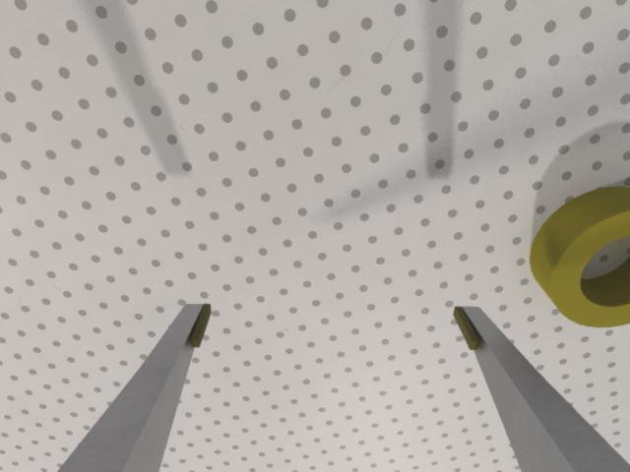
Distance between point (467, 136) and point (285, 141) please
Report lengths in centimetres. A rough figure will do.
6
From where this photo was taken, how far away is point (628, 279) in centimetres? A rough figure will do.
18
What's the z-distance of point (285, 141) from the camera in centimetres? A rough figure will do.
16
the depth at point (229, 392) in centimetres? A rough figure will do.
22
